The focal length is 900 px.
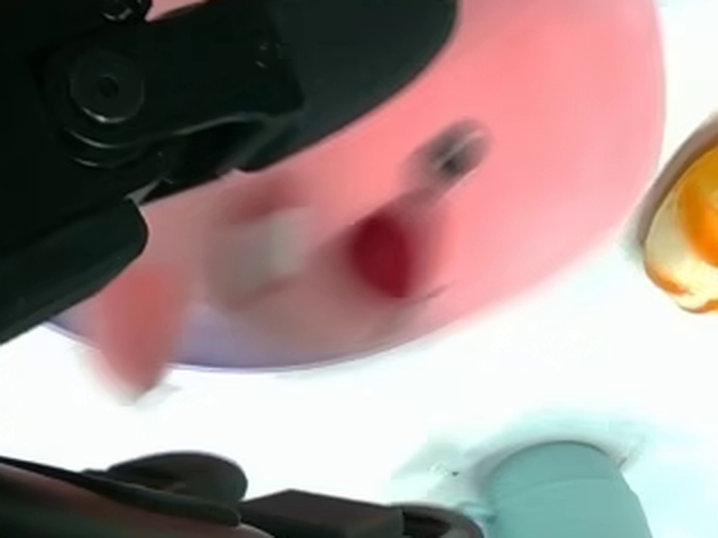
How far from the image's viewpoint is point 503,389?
369 millimetres

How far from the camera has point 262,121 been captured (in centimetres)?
9.1

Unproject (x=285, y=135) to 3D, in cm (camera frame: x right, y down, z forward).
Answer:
(-0.8, -1.4, 9.6)

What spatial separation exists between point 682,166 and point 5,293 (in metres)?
0.257

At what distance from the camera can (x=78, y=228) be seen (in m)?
0.080

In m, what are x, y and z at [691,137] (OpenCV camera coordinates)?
(0.103, -0.040, 0.285)

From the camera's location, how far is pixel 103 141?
0.079 meters

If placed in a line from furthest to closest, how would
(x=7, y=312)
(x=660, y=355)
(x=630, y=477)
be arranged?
(x=630, y=477), (x=660, y=355), (x=7, y=312)

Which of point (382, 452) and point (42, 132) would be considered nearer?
point (42, 132)

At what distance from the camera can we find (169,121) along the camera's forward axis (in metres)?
0.083

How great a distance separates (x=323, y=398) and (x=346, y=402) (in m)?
0.010

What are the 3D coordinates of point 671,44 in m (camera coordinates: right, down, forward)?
(0.088, -0.063, 0.263)

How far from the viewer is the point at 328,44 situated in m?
0.097

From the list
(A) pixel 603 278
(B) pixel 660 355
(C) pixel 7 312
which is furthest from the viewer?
(B) pixel 660 355

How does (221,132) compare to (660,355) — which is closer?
(221,132)

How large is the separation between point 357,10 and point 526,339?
0.262m

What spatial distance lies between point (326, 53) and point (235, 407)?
0.280m

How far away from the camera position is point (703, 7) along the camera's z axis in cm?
25.6

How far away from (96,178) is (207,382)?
275mm

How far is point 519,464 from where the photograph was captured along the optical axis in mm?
396

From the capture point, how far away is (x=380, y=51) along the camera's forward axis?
10.3 cm

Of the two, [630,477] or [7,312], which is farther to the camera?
[630,477]

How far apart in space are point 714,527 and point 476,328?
0.222 meters
